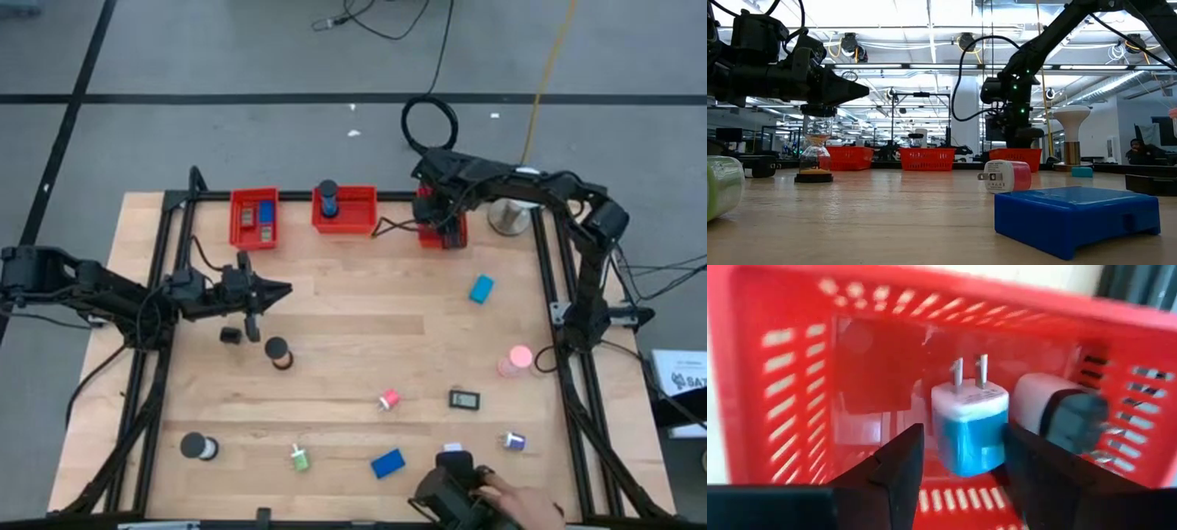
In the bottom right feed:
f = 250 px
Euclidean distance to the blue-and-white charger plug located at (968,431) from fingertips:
0.3in.
